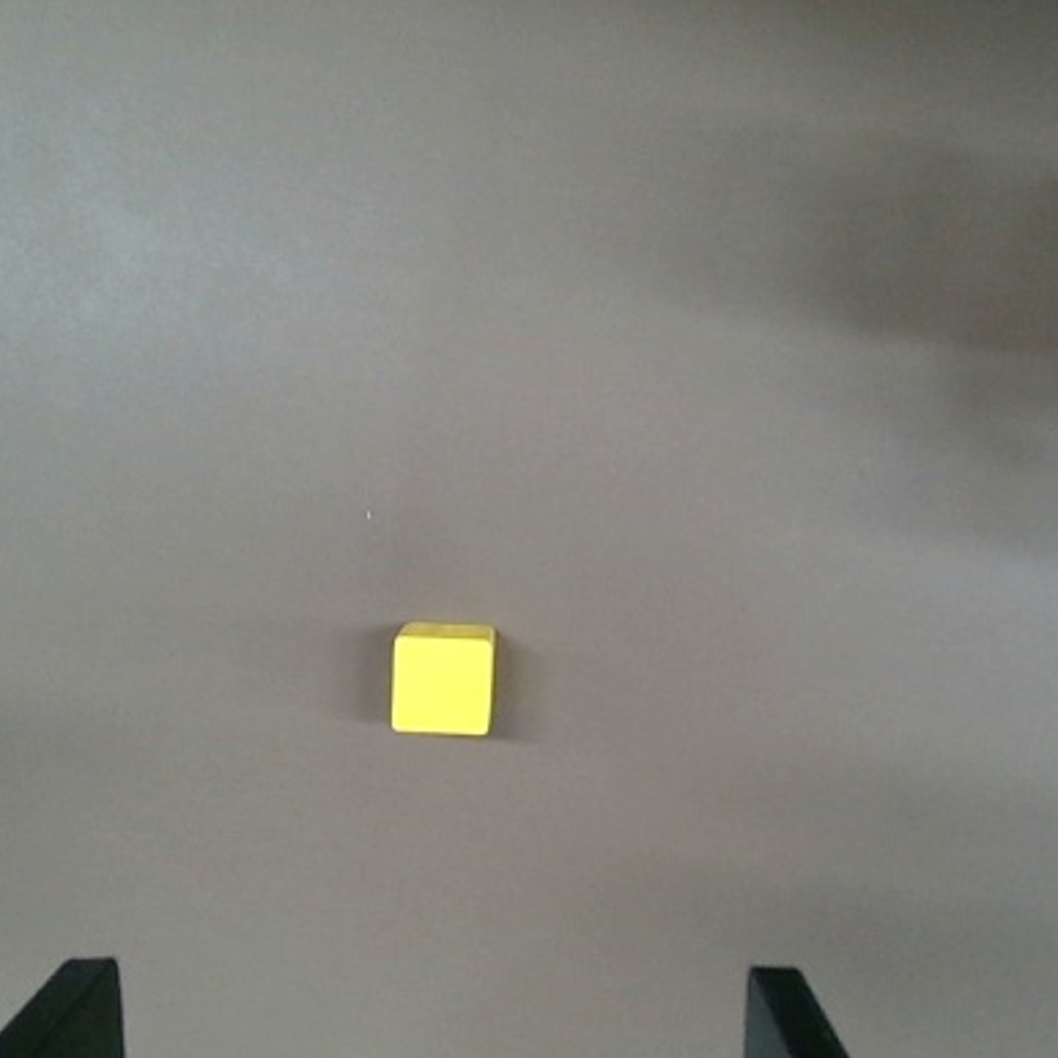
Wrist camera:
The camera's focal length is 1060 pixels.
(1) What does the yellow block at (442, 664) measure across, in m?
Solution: 0.050 meters
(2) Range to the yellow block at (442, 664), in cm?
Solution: 53.7 centimeters
